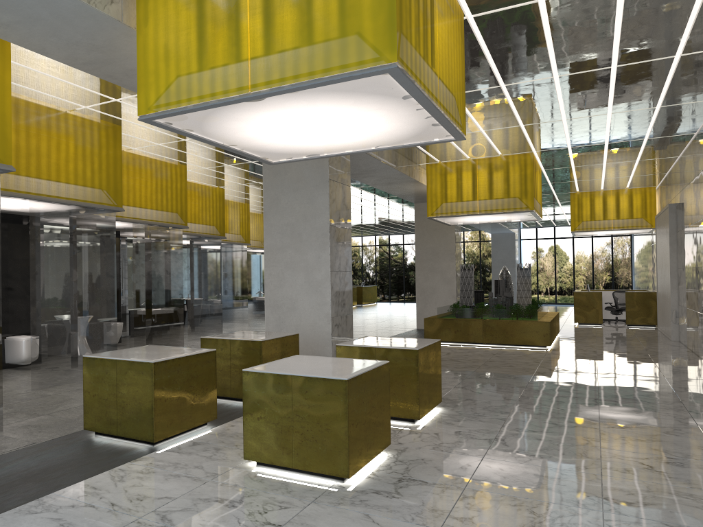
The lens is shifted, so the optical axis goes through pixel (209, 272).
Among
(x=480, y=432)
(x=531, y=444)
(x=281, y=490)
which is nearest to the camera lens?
(x=281, y=490)

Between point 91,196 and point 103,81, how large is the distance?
3.02m

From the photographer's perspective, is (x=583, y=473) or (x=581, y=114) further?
(x=581, y=114)

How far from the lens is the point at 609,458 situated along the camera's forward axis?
23.2ft

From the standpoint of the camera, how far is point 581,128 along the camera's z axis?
48.2 ft

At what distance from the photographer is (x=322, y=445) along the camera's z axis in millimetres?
6333

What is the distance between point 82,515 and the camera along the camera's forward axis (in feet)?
18.1

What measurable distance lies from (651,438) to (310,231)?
275 inches

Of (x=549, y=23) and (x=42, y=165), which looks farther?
(x=42, y=165)

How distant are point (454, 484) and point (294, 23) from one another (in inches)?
200

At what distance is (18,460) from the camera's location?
7238mm

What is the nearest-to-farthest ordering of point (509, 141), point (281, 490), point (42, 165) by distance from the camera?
point (281, 490), point (42, 165), point (509, 141)

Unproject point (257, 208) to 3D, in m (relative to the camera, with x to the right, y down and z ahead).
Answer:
(2.58, -3.36, 30.96)

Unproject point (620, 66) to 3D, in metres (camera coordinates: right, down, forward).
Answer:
(7.30, -3.64, 10.36)

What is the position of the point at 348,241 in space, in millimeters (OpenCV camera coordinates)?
(3245, -727, 13640)

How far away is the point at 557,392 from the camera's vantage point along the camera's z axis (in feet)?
36.5

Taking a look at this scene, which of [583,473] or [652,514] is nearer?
[652,514]

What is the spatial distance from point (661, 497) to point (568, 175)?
62.1 feet

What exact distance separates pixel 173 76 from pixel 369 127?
2.65m

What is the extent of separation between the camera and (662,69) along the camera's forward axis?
1053 centimetres

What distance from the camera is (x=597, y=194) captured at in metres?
25.7

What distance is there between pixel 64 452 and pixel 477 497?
4.86m

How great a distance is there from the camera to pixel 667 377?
12640 mm
